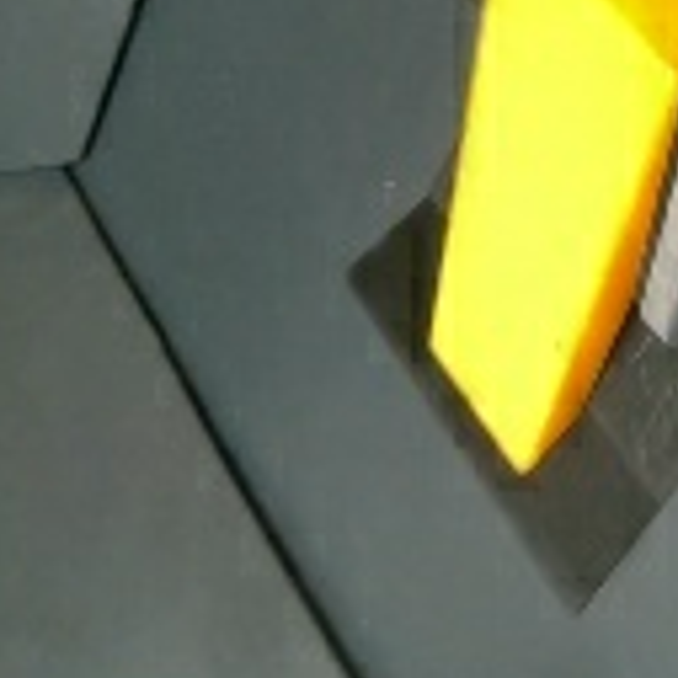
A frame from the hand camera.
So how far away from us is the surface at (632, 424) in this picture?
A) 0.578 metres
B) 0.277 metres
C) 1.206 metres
B)
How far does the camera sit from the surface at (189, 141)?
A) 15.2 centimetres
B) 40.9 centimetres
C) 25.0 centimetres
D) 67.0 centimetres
B)
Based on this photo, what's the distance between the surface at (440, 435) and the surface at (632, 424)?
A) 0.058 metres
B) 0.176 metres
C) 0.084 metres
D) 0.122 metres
C)
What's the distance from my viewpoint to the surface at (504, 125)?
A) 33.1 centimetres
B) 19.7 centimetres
B)
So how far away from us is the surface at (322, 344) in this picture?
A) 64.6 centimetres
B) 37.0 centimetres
B)
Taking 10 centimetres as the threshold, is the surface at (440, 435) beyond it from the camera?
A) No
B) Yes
B)
